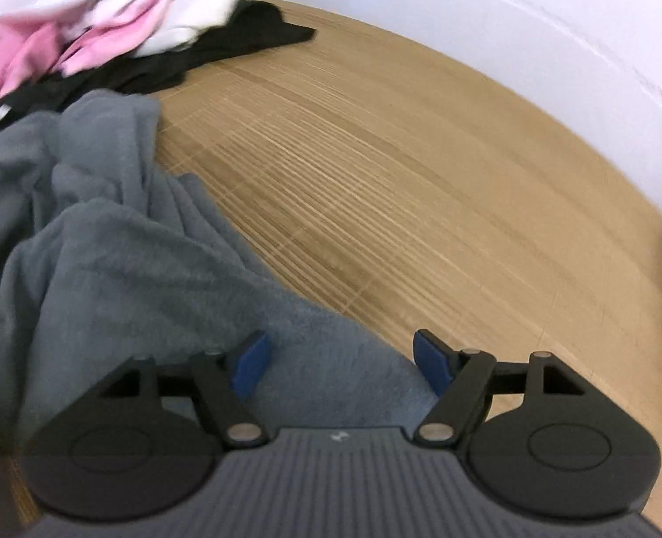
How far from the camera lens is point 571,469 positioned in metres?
0.04

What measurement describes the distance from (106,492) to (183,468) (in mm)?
17

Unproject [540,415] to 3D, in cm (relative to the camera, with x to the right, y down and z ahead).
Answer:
(4.7, 3.2, 5.7)

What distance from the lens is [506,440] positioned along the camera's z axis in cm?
5.3

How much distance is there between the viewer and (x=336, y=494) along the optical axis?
4.5cm

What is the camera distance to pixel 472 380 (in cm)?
7.8

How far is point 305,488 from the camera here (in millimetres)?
47

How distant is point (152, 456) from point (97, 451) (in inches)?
0.54

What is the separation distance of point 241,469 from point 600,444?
73mm

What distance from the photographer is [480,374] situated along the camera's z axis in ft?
0.27

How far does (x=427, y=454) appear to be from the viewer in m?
0.05

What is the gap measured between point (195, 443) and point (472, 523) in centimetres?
5.4

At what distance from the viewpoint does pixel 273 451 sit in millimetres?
54

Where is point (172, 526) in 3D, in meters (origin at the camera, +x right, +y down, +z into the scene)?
(-0.026, 0.040, 0.035)

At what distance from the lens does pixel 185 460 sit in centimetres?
5.1

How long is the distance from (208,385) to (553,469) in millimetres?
83

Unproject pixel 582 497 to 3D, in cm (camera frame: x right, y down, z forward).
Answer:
(4.4, 3.9, 3.3)

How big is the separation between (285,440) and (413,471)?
25 mm
